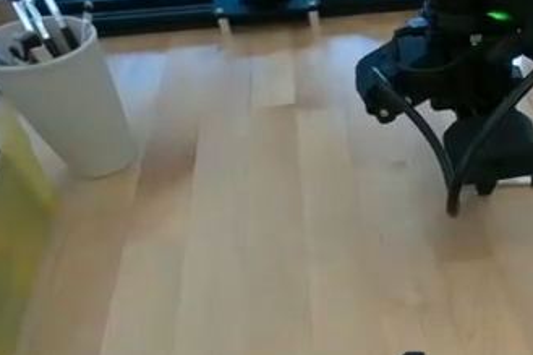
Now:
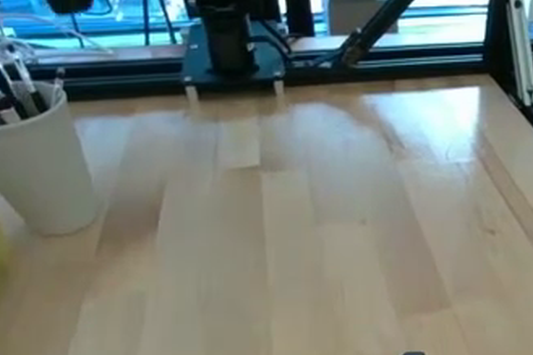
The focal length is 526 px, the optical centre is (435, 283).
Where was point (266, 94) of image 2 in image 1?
[300, 26]
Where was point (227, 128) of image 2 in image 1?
[261, 64]
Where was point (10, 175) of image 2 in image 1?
[47, 117]
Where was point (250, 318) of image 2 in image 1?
[287, 264]
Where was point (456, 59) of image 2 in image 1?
out of view
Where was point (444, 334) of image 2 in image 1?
[485, 284]
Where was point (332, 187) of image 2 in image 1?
[370, 126]
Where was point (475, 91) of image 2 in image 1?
hidden
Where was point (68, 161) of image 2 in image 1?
[102, 101]
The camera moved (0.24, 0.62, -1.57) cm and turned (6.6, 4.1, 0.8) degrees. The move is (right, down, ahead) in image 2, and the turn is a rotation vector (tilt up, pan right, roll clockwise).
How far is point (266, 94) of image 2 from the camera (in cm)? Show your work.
Match in image 1: (300, 26)
Lens distortion: small
Without the rotation = (300, 26) rotated by (-6.6, -4.1, -0.8) degrees = (263, 95)
Shift in x = 263 - 266 = -3 px, too small to triangulate
Depth ≈ 67.5 cm
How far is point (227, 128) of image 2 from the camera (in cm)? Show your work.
Match in image 1: (261, 64)
Lens distortion: small
Without the rotation = (261, 64) rotated by (-6.6, -4.1, -0.8) degrees = (223, 130)
Shift in x = 223 - 227 = -4 px, too small to triangulate
Depth ≈ 60.8 cm
